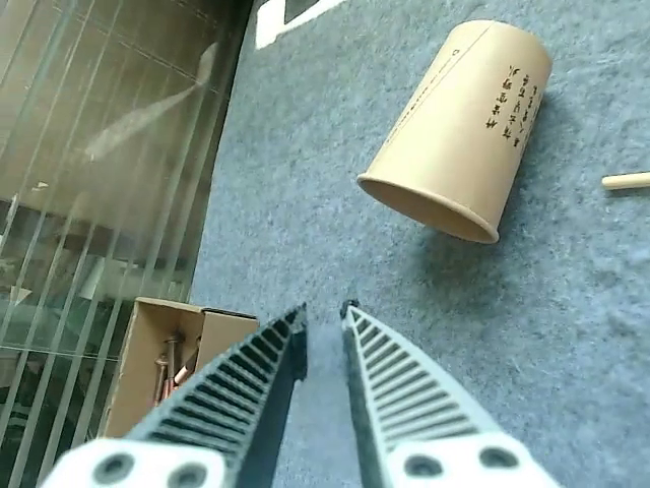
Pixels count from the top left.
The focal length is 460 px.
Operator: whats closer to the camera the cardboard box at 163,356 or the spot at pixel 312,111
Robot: Looks like the spot at pixel 312,111.
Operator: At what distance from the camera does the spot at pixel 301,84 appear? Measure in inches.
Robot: Close to 16.5in.
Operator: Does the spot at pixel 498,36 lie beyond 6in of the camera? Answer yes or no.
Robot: Yes.
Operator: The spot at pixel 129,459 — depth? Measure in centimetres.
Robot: The depth is 7.4cm.
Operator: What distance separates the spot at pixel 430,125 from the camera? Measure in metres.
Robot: About 0.203m.
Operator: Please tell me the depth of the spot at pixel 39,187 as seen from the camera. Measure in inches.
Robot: Depth: 19.2in.
